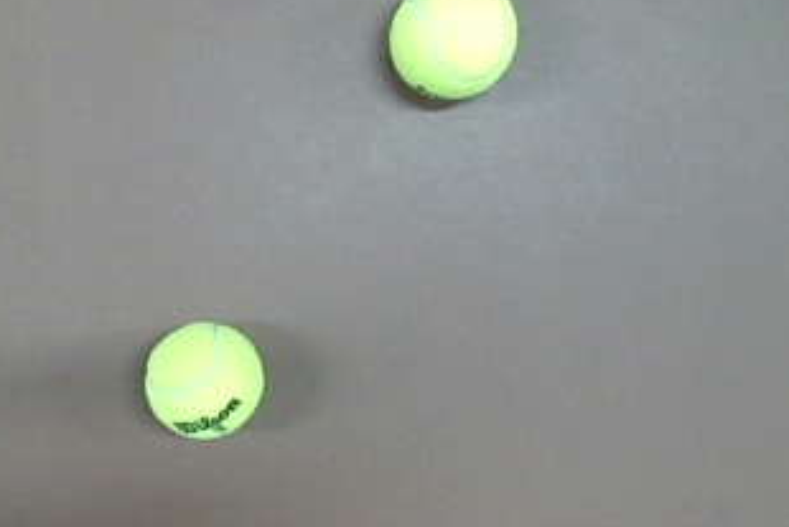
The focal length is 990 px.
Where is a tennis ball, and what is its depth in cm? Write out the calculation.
Location: (454, 31)
Opposite edges: (390, 35), (517, 35)
Size in pixels = 517 − 390 = 127 px
Real size ≈ 6.7 cm
Depth = focal length × real size / size in pixels = 990 × 6.7 / 127 = 52.2 cm
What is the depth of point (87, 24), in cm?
57.7
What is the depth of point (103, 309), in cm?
60.6
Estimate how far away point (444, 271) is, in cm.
59.5
